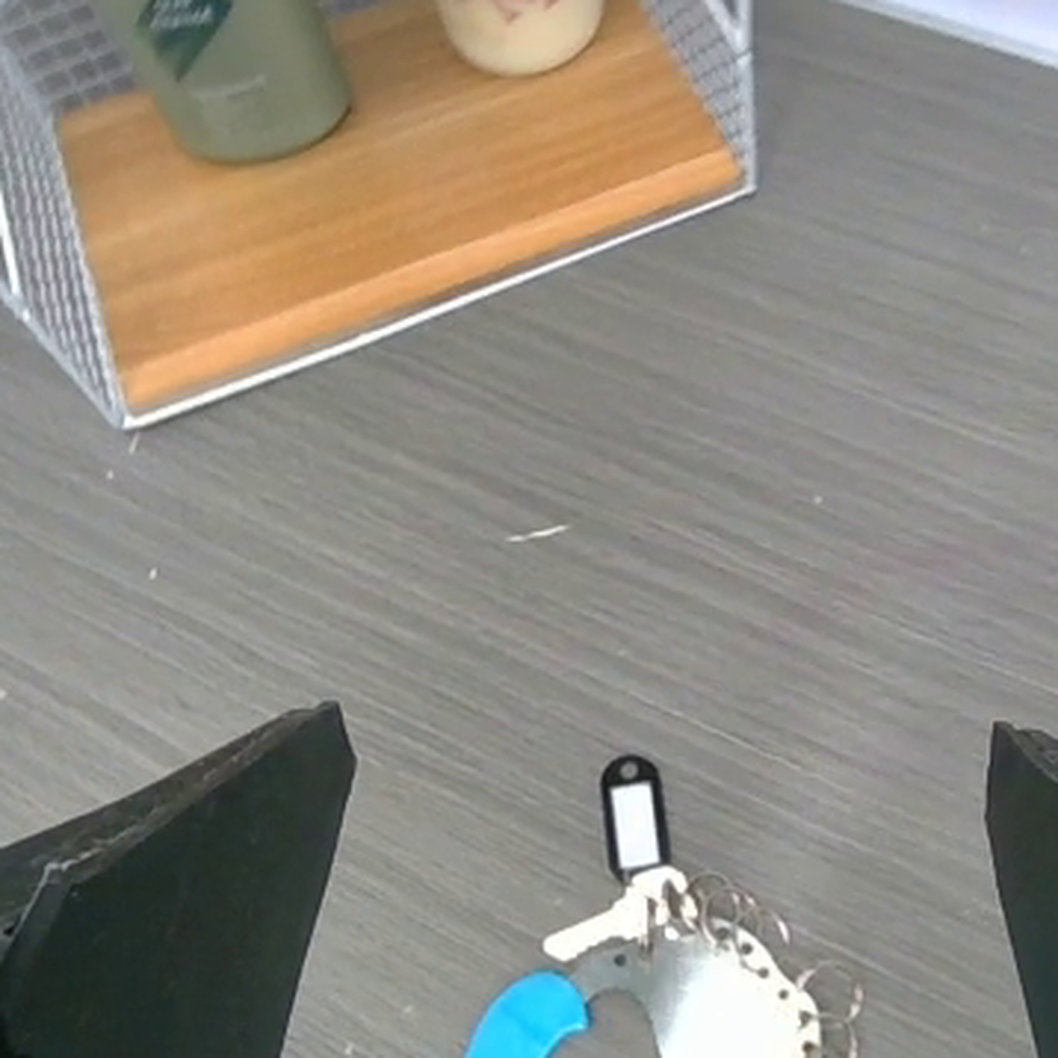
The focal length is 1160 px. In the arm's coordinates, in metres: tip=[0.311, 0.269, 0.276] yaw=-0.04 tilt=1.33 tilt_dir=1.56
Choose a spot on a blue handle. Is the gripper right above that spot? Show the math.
Blue handle: at (542, 1012)
Where the gripper would land: (742, 1011)
Offset right in the picture ≈ -0.067 m
Offset up in the picture ≈ -0.001 m
Picture right, in the arm's axes = (cos(yaw), sin(yaw)) = (cos(-0.04), sin(-0.04)) = (0.999, -0.040)
Picture up, in the arm's axes = (-sin(yaw), cos(yaw)) = (0.040, 0.999)
Move = offset right × picture right + offset up × picture up = -0.067 × (0.999, -0.040) + (-0.001) × (0.040, 0.999) = (-0.067, 0.002) m
New position = tip + move = (0.311, 0.269) + (-0.067, 0.002) = (0.244, 0.271) m
Distance to move = √((-0.067)² + 0.002²) = 0.067 m
Lined up (within 0.02 m)? 0.067 ≥ 0.02, so no
